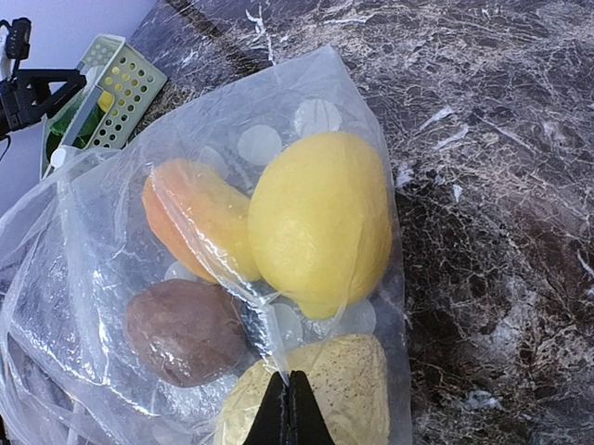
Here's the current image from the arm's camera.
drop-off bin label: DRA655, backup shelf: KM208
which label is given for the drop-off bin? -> DRA655
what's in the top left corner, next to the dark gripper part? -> a pale basket with holes in it
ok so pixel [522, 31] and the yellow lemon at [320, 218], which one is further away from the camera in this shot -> Pixel [522, 31].
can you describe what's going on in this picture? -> a clear plastic bag with several fruit- or vegetable-like items in it is lying on a dark, marbled surface. a light-coloured basket with holes sits in the top left, and dark gripper parts show at the left and bottom edges.
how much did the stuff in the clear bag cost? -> i can't tell the price from the photo.
